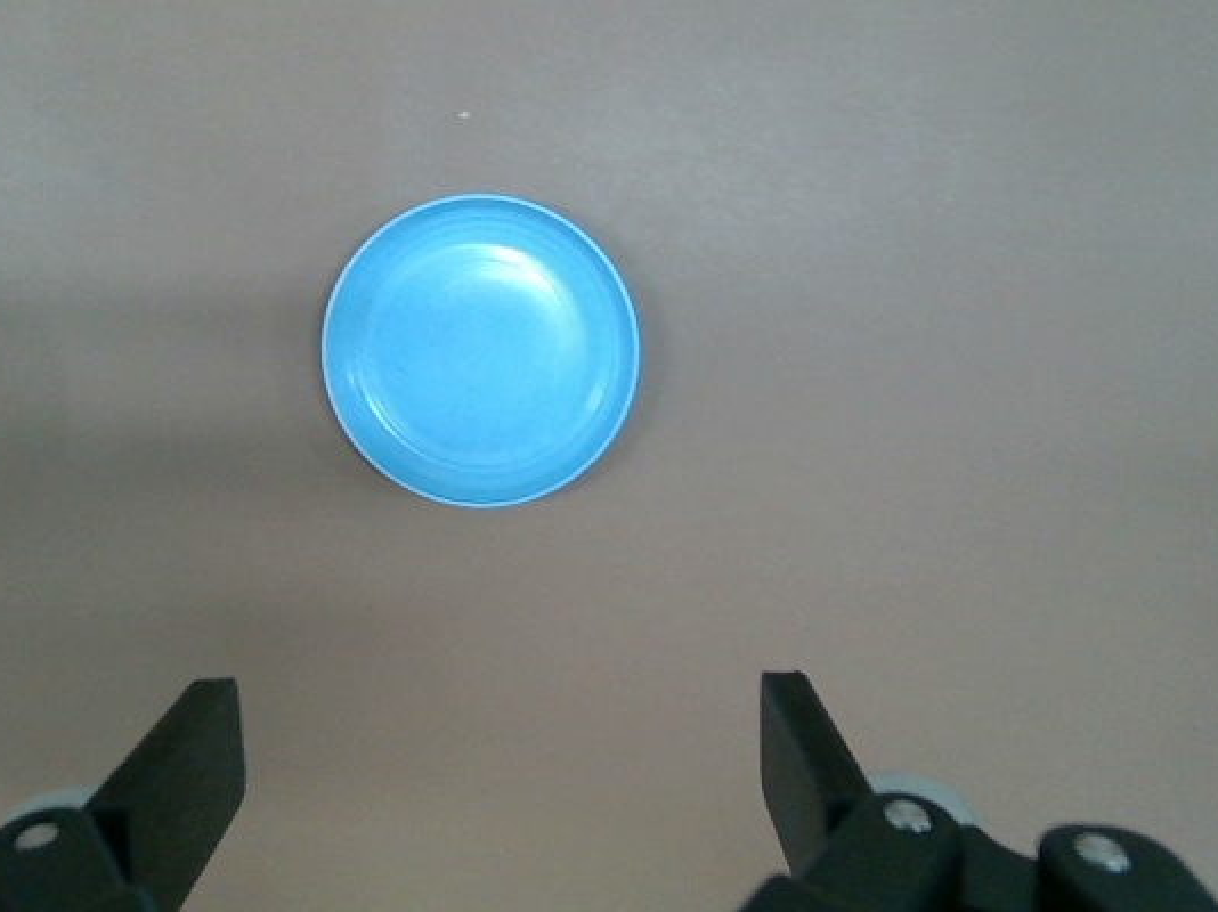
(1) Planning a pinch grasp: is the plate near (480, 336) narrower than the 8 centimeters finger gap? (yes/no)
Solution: No.
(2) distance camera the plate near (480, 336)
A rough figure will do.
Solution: The camera sees the plate near (480, 336) at a depth of 56 centimeters.
